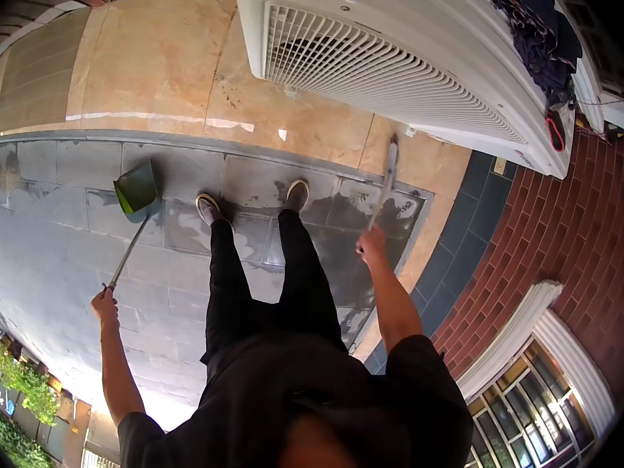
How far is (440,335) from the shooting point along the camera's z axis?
1314 millimetres

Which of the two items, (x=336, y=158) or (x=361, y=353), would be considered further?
(x=361, y=353)

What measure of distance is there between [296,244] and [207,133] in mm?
676

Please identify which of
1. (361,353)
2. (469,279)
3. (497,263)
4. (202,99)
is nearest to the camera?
(202,99)

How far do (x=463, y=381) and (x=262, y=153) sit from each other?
1619 mm

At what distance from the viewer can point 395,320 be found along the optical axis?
1.503ft

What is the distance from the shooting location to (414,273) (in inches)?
61.90

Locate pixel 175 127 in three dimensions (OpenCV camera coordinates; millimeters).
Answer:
(-637, -503, 914)

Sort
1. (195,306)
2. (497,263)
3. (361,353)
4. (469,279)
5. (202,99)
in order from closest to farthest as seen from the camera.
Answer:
(202,99) < (497,263) < (469,279) < (195,306) < (361,353)

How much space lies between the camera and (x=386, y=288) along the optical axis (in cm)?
51.7

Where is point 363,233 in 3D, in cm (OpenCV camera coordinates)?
(14.4, -0.1, 65.6)

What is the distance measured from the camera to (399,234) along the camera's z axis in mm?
1466

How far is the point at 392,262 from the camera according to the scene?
154.5 cm

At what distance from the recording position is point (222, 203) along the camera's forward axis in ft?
3.795

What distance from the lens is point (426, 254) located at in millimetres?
1503

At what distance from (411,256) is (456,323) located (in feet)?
1.833

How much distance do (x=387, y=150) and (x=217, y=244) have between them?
95.9 centimetres

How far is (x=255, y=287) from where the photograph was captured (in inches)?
54.72

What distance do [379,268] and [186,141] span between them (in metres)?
1.008

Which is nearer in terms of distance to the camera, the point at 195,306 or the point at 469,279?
the point at 469,279

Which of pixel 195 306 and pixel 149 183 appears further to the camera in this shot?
pixel 195 306

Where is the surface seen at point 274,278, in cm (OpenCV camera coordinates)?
(-22.7, 27.2, 142.0)

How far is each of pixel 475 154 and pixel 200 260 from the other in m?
1.885
